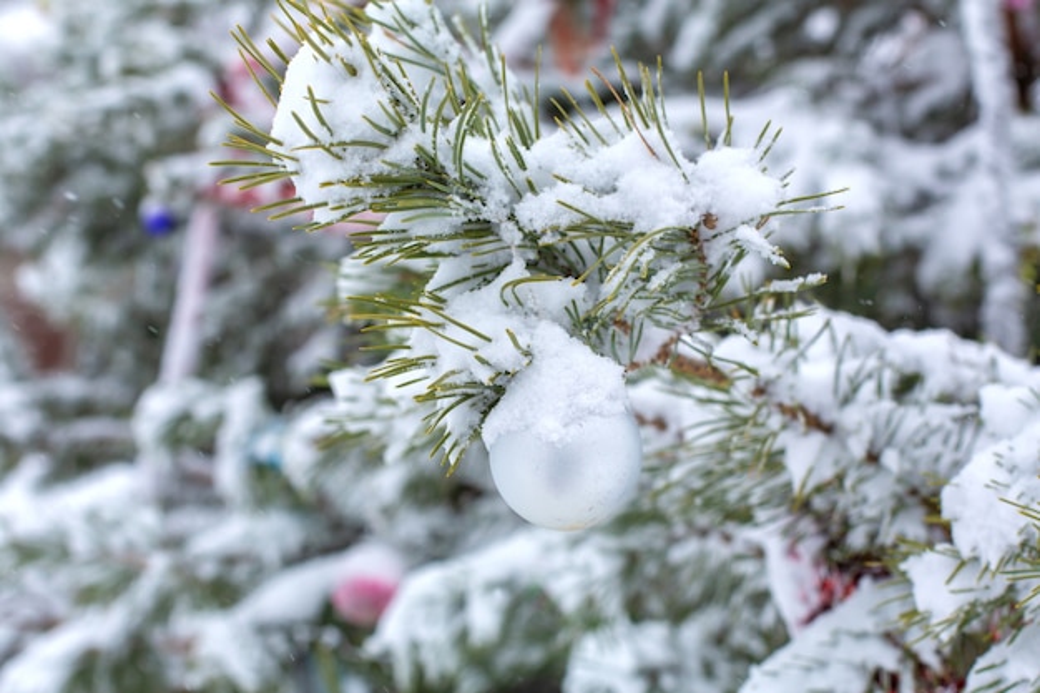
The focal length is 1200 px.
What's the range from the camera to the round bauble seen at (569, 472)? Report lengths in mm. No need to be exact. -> 473 millimeters
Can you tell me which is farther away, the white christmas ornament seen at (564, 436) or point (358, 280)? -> point (358, 280)
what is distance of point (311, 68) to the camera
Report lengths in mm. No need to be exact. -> 476 millimeters
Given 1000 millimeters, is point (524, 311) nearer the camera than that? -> yes
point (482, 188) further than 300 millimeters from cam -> yes
